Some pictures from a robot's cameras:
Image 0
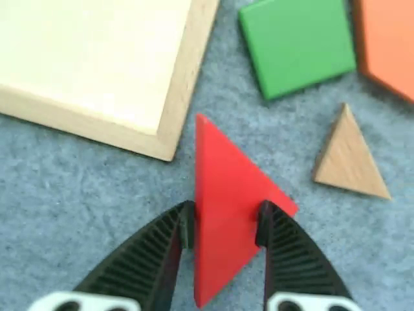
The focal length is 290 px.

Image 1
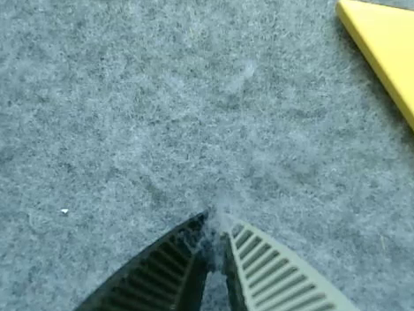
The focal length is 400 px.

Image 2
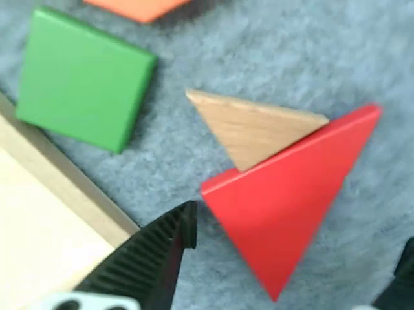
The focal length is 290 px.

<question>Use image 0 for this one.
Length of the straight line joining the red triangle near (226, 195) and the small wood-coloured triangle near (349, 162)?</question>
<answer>~5.4 cm</answer>
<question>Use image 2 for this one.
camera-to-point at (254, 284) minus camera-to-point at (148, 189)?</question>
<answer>~2.4 cm</answer>
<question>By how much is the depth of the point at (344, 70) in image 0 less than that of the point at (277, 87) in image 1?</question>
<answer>2.5 cm</answer>
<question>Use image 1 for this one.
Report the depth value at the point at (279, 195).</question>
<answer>~13.3 cm</answer>
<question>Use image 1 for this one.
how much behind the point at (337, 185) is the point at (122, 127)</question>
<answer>~2.2 cm</answer>
